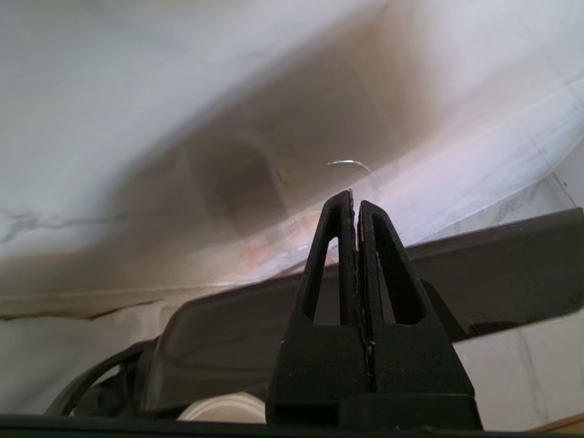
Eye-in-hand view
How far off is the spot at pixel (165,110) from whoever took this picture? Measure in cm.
23.3 cm
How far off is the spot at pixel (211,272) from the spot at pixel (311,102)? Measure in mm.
354 mm
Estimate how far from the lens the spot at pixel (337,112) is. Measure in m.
0.304 m
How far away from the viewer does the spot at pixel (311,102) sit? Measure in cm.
27.6 cm
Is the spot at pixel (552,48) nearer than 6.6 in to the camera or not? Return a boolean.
False
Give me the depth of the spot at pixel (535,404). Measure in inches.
36.2 in
